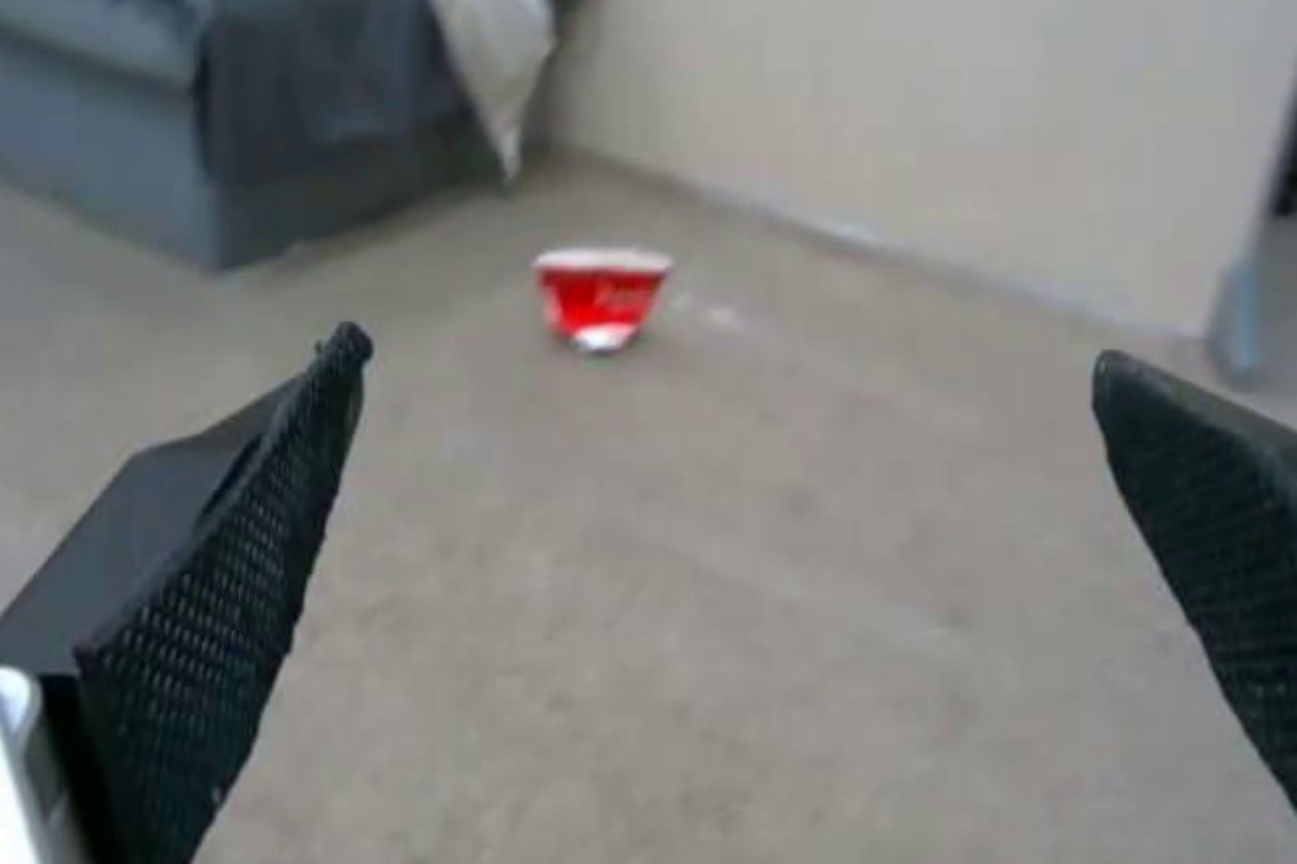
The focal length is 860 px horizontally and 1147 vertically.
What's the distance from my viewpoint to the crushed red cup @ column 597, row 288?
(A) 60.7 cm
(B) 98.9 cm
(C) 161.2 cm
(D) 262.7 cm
(B)
